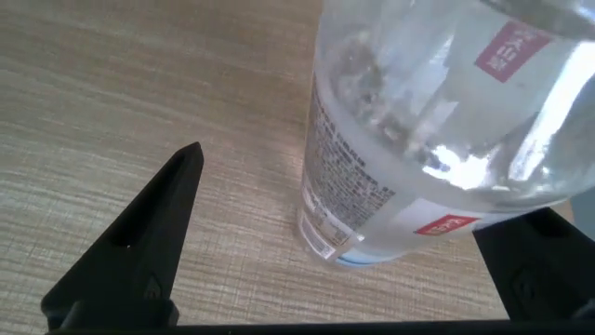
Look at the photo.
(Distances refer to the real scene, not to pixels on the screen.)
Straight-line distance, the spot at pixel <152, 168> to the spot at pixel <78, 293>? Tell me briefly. The distance is about 5.8in.
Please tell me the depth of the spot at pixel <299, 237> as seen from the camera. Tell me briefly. About 8.0in from the camera.
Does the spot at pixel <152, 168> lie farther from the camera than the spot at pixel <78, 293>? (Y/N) Y
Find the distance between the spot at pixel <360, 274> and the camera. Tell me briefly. About 7.9in.
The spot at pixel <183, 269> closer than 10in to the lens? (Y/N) Y
